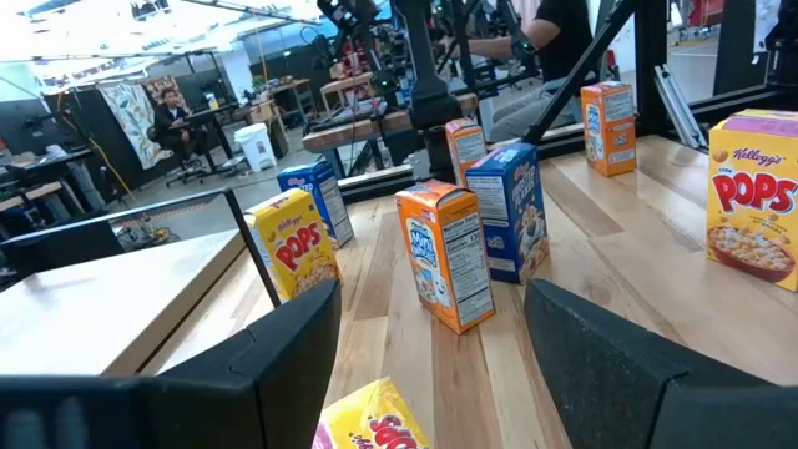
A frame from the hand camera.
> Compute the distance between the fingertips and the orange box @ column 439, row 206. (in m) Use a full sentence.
From the fingertips, the distance to the orange box @ column 439, row 206 comes to 0.21 m.
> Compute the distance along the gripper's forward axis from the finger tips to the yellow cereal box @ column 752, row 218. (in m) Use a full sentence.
The approach depth from the fingertips to the yellow cereal box @ column 752, row 218 is about 0.20 m.
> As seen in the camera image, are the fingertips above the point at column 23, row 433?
Yes.
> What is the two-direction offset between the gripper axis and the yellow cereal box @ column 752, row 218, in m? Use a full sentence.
Aligning the claw with the yellow cereal box @ column 752, row 218 in the gripper frame takes 0.27 m to the right and 0.05 m down.
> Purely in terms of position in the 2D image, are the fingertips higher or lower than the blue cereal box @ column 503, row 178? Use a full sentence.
The fingertips are lower in the 2D image.
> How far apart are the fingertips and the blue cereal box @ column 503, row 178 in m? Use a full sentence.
The Euclidean distance from the gripper fingertips to the blue cereal box @ column 503, row 178 is 0.27 m.
